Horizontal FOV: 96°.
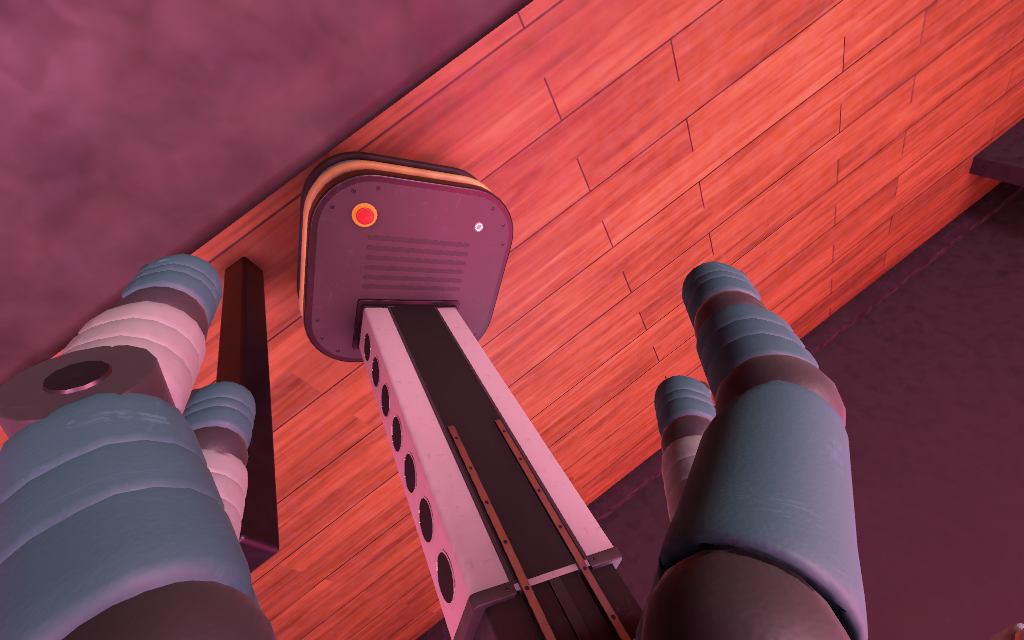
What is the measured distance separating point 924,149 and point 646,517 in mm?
2131

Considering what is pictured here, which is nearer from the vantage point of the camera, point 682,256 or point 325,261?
point 325,261

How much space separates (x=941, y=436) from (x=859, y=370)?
421mm

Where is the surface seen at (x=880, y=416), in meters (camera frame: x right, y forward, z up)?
(1.738, 2.167, -0.455)

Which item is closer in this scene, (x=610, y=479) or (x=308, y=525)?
(x=308, y=525)

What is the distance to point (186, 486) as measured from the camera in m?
0.053

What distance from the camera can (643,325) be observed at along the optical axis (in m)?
1.847

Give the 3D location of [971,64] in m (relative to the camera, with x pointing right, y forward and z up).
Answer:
(1.864, 1.864, 1.036)

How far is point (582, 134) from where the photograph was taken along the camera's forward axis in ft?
4.178

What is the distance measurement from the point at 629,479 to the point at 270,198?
2160 millimetres

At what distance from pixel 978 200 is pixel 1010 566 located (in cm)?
192.9

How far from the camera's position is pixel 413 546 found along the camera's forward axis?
1976mm

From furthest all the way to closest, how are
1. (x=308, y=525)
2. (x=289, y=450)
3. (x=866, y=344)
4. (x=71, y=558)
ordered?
(x=866, y=344) > (x=308, y=525) > (x=289, y=450) > (x=71, y=558)

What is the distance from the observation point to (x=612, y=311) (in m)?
1.721

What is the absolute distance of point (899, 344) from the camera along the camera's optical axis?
2.320 m

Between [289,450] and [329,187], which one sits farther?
[289,450]

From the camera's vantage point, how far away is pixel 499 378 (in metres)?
0.874

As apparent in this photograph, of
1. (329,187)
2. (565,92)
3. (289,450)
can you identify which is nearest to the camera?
(329,187)

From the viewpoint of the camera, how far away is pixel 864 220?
2.145m

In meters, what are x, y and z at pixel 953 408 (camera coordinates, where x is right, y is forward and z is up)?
(1.981, 2.062, -0.397)

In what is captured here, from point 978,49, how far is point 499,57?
2.088 meters

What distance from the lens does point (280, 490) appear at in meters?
1.488

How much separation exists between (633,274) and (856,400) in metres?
1.489
